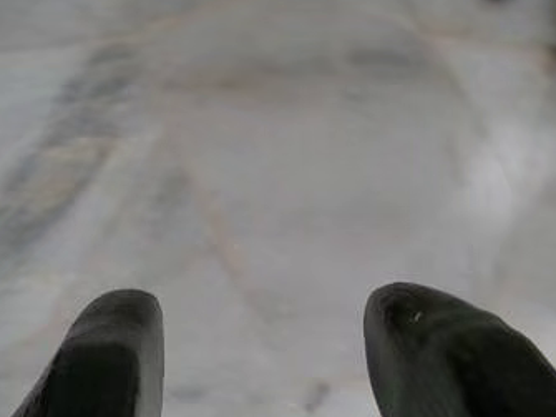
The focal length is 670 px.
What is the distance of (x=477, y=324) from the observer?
0.255 ft

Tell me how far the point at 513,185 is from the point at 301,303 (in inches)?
10.89

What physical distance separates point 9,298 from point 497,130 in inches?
22.06

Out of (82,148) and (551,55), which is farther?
(551,55)

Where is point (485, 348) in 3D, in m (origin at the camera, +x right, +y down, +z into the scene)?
(0.021, 0.015, 0.073)

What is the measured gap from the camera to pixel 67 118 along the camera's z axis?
0.702 meters

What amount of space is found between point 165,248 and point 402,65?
352 mm

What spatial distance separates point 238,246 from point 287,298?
7.2 centimetres

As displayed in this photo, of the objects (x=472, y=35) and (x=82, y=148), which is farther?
(x=472, y=35)

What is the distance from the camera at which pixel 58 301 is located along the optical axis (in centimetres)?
64.5

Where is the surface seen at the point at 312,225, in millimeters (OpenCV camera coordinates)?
(34, 18, 703)

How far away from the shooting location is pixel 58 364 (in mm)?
65

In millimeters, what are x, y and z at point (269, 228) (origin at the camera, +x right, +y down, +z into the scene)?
(-9, 21, 695)

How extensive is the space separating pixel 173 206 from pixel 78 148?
0.118m

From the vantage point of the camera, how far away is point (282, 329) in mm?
667

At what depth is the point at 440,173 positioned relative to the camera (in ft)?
2.481

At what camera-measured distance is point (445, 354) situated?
0.242 ft

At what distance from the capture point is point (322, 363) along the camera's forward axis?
0.664 m

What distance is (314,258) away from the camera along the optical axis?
693mm

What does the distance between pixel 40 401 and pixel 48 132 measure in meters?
0.678
